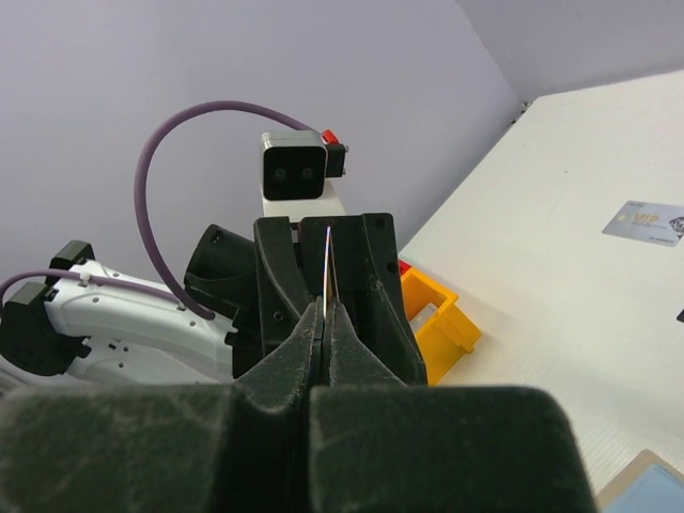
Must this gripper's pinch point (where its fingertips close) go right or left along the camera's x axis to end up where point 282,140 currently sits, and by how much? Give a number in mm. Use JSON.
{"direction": "left", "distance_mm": 34}

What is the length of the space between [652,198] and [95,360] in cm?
65.1

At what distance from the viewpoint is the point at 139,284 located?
399 millimetres

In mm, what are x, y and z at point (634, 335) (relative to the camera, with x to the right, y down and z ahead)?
(277, 73, 396)

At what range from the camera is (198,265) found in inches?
12.80

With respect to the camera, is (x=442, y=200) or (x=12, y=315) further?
(x=442, y=200)

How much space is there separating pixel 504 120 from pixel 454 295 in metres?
0.581

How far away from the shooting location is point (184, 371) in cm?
49.4

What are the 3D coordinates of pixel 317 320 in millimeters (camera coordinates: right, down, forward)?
(-8, 18, 126)

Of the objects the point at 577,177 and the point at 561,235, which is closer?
the point at 561,235

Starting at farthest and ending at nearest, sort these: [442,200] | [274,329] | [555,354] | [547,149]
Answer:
1. [442,200]
2. [547,149]
3. [555,354]
4. [274,329]

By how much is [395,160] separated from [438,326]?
44.4 cm

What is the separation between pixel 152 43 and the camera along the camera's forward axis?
2.149 feet

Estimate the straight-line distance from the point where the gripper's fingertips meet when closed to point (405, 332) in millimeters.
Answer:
74

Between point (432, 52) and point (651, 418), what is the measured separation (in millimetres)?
721

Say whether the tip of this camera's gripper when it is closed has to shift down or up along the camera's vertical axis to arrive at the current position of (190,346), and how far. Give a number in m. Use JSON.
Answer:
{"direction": "down", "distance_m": 0.062}

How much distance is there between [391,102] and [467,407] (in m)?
0.845

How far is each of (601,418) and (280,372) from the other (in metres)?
0.388

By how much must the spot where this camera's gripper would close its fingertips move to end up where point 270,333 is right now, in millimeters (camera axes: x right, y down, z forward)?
(-37, 24, 97)

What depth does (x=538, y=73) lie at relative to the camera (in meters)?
0.805

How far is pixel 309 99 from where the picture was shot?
2.492ft

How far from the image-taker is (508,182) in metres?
0.722

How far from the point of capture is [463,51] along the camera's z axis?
0.839 m

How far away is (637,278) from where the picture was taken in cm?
43.4

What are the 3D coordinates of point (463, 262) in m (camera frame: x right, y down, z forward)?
(0.187, 0.006, 0.662)

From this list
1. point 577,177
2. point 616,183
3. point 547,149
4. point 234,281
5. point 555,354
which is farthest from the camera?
point 547,149

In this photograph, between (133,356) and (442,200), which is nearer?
(133,356)
